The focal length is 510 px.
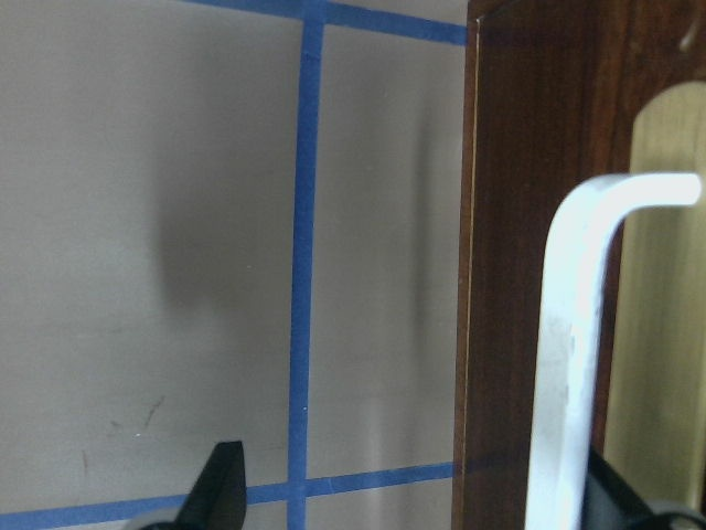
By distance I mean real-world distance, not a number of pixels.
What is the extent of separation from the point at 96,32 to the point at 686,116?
21.9 centimetres

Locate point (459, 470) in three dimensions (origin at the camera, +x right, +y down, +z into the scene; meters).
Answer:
(0.060, 0.118, 0.296)

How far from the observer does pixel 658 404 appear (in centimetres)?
14.3

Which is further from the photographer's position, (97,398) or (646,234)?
(97,398)

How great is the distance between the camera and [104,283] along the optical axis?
0.752 ft

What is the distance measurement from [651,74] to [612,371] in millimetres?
95

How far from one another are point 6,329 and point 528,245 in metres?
0.230

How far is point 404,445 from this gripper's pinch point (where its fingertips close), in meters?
0.136

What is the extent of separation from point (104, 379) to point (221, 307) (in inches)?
2.41

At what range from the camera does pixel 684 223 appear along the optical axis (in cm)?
13.4

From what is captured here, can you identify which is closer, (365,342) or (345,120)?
(345,120)

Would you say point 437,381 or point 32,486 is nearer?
point 32,486

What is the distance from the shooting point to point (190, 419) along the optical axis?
0.820ft

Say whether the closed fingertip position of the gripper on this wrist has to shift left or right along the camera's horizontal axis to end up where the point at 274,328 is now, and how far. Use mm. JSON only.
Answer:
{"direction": "left", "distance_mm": 53}

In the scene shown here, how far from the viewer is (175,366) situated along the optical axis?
24.4 centimetres

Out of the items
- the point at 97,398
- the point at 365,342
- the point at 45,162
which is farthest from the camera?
the point at 365,342

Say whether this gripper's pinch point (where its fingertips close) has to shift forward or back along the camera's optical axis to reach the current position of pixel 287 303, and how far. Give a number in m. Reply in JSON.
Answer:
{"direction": "forward", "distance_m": 0.096}

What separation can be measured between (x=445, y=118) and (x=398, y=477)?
0.199m

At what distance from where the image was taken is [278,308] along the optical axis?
0.255 metres

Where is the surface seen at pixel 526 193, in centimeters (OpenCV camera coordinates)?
(7.5, -3.2, 22.4)

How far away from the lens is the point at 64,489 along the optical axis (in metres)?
0.238

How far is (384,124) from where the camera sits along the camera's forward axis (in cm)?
25.7

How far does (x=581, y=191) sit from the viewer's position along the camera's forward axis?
0.132 meters

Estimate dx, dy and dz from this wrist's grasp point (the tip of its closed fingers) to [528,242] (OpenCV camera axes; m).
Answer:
(0.064, -0.068, 0.065)

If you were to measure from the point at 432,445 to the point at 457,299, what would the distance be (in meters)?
0.086

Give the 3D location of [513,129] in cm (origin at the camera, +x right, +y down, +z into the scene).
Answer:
(7.1, -6.2, 23.1)

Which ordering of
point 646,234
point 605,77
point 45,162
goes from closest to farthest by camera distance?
1. point 646,234
2. point 605,77
3. point 45,162
